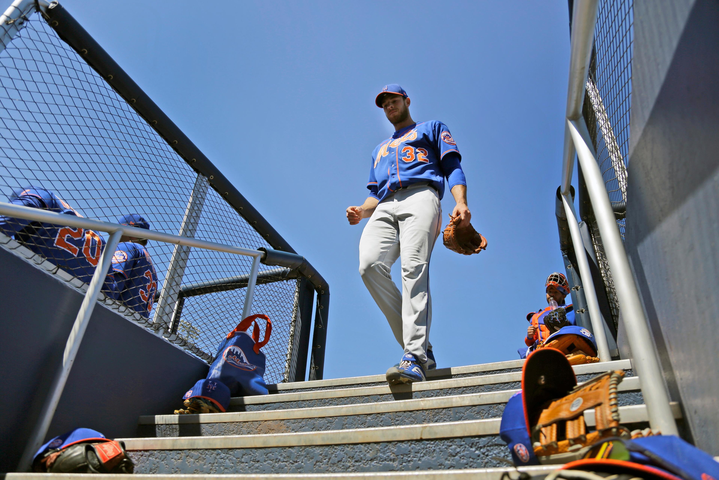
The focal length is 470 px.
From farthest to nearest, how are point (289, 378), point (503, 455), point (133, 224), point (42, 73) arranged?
point (289, 378) > point (133, 224) > point (42, 73) > point (503, 455)

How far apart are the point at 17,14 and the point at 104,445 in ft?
6.06

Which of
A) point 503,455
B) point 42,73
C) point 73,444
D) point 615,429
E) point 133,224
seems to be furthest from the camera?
point 133,224

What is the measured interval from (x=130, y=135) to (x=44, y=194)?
0.74 meters

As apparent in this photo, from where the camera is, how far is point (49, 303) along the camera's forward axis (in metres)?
1.98

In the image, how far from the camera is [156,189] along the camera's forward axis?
2.95 m

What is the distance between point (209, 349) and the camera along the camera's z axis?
310 centimetres

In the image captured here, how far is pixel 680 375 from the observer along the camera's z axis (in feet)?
3.96

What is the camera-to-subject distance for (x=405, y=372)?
6.92 ft

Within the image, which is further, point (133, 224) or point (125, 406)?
point (133, 224)

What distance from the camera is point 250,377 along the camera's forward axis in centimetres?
269

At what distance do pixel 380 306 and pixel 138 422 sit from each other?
1370mm

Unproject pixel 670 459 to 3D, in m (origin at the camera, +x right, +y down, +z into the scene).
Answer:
(0.44, 0.31, 0.67)

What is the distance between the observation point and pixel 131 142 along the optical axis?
291 cm

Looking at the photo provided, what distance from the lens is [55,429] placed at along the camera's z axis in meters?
1.89

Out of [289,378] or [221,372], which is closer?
[221,372]

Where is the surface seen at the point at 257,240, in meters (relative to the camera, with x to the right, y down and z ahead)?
(-0.86, 0.01, 3.99)

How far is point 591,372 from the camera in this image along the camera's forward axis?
1836mm

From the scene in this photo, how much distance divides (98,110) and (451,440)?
8.39 feet

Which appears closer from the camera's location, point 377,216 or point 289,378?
point 377,216

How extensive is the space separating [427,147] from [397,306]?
995 mm

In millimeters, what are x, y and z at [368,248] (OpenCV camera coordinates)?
(50, 48, 2695)

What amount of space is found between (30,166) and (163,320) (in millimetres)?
1067
